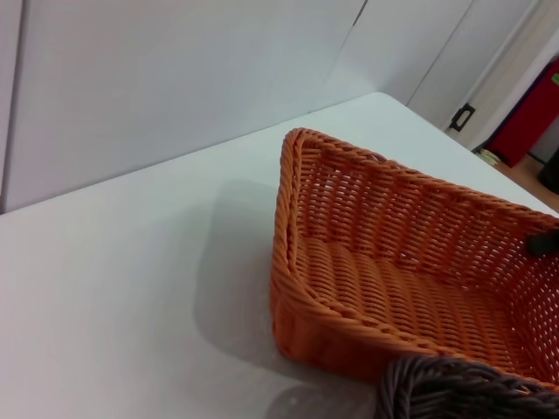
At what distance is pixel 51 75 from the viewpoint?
1.029ft

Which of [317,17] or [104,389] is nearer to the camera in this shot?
[104,389]

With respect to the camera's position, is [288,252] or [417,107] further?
[417,107]

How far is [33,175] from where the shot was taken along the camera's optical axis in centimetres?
36.1

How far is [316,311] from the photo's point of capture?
30.3cm

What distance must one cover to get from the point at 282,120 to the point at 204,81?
19.3 centimetres

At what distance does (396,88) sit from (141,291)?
2.048 feet

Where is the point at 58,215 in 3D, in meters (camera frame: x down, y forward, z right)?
(0.002, 0.391, -0.156)

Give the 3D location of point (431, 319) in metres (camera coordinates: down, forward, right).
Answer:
(0.090, 0.448, 0.132)

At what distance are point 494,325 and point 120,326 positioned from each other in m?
0.324

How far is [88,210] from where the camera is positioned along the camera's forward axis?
408mm

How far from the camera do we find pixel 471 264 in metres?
0.496

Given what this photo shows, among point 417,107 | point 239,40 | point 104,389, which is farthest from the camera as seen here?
point 417,107

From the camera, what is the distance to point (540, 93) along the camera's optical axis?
7.805 feet

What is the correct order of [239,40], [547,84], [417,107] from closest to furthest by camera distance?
[239,40] < [417,107] < [547,84]

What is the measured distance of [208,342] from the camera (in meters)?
0.366

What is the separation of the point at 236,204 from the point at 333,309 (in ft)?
0.658

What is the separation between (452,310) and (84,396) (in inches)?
12.21

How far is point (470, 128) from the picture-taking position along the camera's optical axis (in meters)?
2.223

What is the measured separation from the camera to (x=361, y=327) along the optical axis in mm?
305

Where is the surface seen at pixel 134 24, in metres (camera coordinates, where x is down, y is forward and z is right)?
(-0.118, 0.336, -0.087)

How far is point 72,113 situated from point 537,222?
392mm

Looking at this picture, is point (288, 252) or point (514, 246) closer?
point (288, 252)
